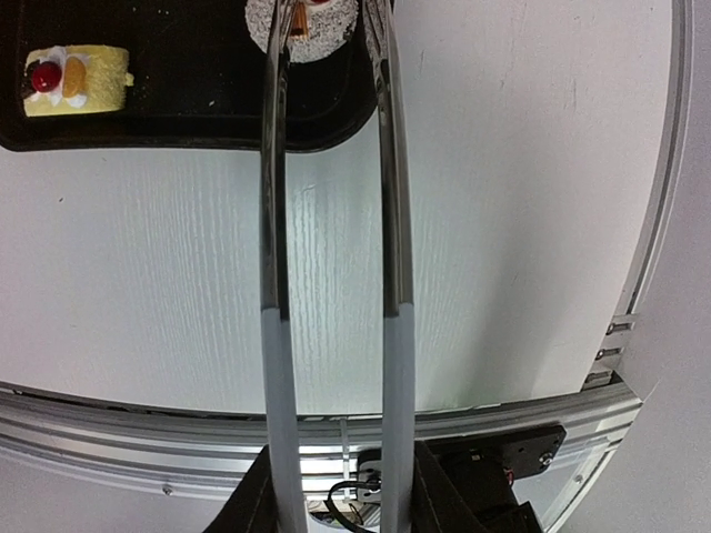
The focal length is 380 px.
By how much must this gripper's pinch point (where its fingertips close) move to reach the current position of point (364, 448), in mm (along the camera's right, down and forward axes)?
(15, 96, 196)

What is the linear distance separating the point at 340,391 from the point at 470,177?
17.4 cm

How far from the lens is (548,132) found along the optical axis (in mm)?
202

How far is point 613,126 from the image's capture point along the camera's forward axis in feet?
0.658

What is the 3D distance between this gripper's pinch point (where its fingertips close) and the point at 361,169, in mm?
154

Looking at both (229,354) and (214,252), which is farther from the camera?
(229,354)

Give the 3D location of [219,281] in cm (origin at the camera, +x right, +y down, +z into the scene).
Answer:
(-7.9, 0.9, 22.7)

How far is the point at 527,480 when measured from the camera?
0.337 metres

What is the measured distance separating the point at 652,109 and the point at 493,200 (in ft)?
0.489

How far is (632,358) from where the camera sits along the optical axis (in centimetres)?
30.1

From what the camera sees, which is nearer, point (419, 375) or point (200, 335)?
point (200, 335)

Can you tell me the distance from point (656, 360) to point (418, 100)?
0.315m

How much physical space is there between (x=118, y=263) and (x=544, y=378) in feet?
1.110

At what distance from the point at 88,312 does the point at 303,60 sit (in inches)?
8.68

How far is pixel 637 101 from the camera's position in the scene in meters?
0.193

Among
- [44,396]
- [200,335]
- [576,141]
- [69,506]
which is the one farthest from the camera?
[69,506]

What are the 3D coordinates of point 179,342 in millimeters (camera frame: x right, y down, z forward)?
(-117, 52, 244)

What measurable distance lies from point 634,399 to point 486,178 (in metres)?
0.292

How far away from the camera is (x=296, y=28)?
137 mm

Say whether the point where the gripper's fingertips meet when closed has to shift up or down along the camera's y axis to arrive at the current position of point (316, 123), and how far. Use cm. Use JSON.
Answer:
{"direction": "up", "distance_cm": 12.6}

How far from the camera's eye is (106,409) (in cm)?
27.1

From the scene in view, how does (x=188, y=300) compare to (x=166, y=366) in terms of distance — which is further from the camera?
(x=166, y=366)

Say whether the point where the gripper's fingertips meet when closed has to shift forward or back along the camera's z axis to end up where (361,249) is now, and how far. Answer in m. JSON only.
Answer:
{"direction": "forward", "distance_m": 0.132}

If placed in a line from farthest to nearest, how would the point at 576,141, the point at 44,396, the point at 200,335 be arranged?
1. the point at 44,396
2. the point at 200,335
3. the point at 576,141

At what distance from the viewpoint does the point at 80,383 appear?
25.6 centimetres

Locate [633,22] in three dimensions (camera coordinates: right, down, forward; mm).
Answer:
(192, -164, 169)

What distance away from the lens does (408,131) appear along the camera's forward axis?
198mm
